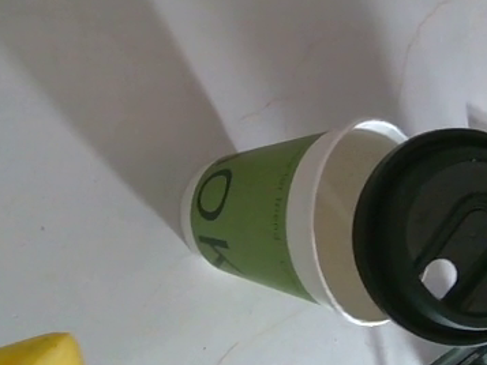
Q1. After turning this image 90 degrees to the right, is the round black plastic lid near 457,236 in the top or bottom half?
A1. Bottom.

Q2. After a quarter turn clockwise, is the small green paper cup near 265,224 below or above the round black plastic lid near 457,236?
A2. Above.

